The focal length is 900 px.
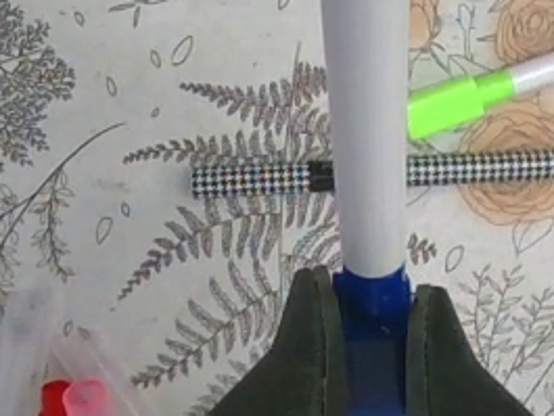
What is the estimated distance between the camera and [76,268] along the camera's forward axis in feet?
0.94

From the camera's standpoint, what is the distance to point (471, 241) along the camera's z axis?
0.28m

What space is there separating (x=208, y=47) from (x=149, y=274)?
0.238 ft

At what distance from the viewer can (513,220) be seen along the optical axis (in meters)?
0.28

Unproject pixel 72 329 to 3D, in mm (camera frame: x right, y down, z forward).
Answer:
(-62, 37, 291)

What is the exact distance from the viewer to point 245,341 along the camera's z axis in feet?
0.96

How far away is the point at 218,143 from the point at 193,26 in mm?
36

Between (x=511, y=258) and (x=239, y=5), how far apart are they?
11.6 cm

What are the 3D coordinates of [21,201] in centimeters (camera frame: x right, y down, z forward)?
(-7.5, -0.2, 28.2)

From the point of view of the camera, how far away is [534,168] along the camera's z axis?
268 mm

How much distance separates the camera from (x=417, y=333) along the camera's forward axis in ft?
0.37

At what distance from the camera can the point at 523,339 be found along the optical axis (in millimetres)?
290

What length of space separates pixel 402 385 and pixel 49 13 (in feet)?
0.61

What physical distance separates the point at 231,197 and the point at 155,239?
2.7cm

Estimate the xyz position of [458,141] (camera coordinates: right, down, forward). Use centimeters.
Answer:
(5.7, -2.1, 27.6)

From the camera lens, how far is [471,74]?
10.66 inches

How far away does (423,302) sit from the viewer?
12.6cm
